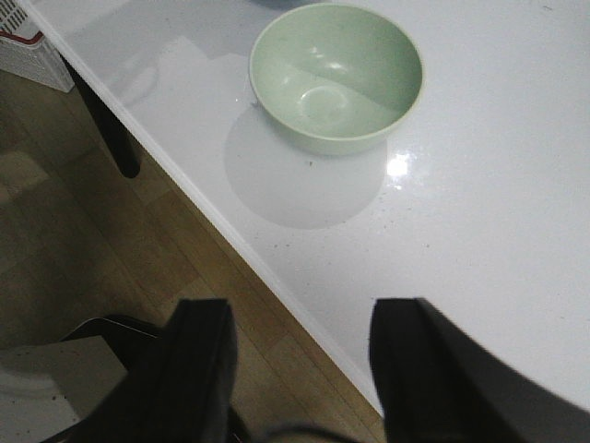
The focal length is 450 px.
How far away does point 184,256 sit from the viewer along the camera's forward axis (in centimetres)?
116.8

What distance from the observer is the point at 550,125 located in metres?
0.404

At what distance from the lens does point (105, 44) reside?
0.424 meters

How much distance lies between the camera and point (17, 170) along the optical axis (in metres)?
1.261

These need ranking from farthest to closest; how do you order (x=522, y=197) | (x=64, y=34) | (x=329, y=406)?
(x=329, y=406) > (x=64, y=34) > (x=522, y=197)

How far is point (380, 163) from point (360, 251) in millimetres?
81

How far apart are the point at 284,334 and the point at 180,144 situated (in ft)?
2.582

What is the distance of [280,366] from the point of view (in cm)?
105.2

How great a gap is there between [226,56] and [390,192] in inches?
7.80

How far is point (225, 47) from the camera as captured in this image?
0.428 metres

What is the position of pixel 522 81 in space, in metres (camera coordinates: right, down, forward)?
(0.213, -0.119, 0.424)

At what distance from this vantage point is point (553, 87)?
423 mm

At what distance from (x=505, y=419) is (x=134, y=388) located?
60 millimetres

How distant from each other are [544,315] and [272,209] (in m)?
0.214

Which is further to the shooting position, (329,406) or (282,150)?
(329,406)

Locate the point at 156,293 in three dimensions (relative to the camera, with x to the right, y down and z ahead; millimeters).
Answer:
(-335, 205, 1126)

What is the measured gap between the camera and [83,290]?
1126 mm

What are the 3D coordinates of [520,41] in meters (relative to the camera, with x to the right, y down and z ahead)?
(0.222, -0.165, 0.446)

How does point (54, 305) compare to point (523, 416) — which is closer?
point (523, 416)

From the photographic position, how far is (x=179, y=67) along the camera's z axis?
41.6 centimetres

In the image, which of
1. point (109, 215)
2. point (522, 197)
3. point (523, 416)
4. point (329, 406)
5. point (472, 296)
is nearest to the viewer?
point (523, 416)

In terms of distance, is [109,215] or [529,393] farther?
[109,215]

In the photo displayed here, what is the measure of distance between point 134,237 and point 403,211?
966 millimetres
